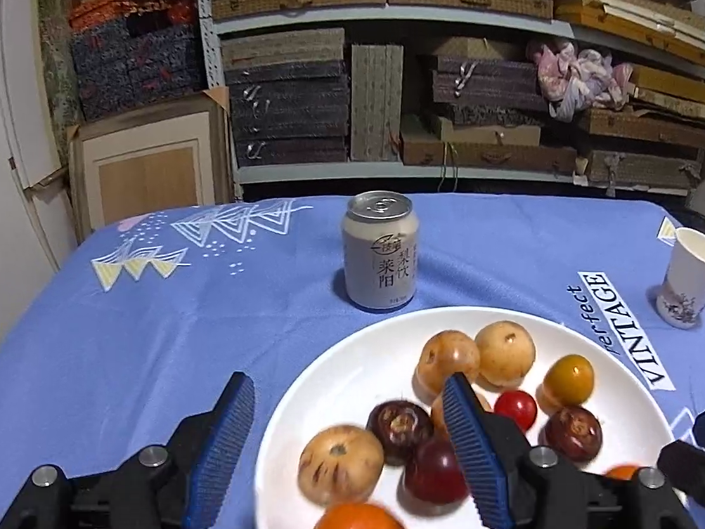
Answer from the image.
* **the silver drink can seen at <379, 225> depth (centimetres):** 30.2
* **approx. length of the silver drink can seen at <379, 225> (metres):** 0.103
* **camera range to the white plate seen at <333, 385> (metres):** 0.250
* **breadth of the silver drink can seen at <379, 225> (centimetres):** 6.0
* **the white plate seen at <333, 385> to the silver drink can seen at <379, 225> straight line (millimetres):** 128
